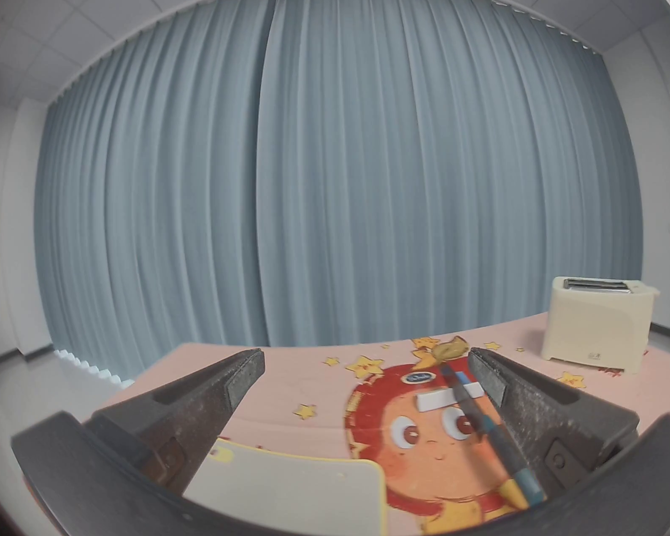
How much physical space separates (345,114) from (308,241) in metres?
0.65

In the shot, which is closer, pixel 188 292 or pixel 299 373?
pixel 299 373

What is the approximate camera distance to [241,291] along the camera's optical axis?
1.06 meters

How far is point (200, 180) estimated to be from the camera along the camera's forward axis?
3.290 feet

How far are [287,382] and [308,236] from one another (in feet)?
2.33

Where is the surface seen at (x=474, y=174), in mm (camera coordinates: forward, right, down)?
(932, 718, -477)

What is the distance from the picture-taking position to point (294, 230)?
1030 mm

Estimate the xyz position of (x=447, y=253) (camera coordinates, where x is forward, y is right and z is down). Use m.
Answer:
(1.006, 0.560, -0.068)

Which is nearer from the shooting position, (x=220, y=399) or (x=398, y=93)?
(x=220, y=399)

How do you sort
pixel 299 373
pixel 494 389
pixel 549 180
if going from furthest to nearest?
pixel 549 180
pixel 299 373
pixel 494 389

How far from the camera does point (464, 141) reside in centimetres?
89.1

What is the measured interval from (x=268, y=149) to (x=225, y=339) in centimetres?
100.6

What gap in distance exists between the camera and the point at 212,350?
1.836 feet

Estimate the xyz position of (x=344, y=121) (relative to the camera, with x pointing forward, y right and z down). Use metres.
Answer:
(0.926, 0.035, -0.707)

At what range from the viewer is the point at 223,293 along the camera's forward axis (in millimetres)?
1088

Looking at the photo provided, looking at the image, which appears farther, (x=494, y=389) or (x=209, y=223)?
(x=209, y=223)

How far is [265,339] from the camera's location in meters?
1.11

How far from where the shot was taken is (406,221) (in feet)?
3.22

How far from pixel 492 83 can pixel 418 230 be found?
1045 mm

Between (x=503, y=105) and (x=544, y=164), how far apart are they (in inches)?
16.94

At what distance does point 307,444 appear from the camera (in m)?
0.27

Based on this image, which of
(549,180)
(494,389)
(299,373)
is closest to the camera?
(494,389)

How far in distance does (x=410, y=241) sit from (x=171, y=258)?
4.282ft
